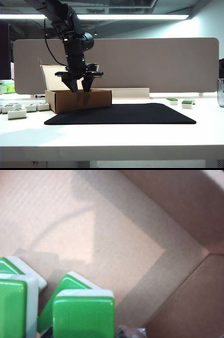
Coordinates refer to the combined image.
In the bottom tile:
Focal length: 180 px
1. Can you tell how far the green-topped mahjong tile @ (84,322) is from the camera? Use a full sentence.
Seen from the camera, the green-topped mahjong tile @ (84,322) lies at a depth of 0.088 metres.
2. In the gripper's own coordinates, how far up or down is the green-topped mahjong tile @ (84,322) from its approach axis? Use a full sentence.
For the arm to point straight at the green-topped mahjong tile @ (84,322), its up/down shift in the gripper's own frame is 0.011 metres up.
